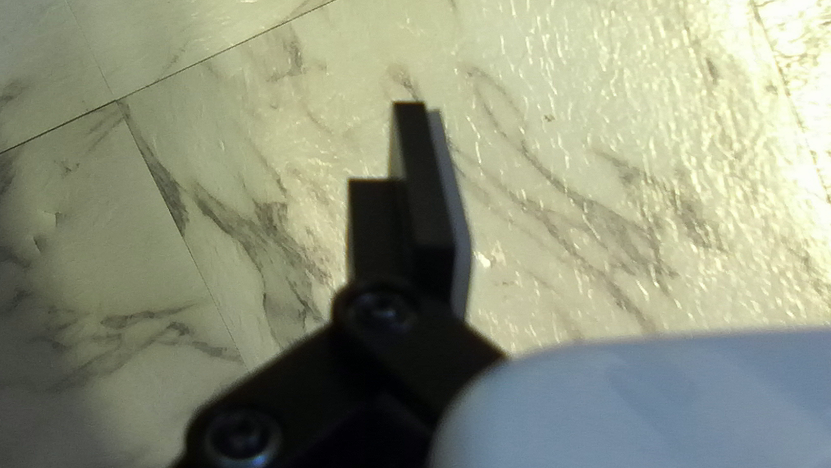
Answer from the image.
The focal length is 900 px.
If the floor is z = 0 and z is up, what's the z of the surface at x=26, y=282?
0.0 inches
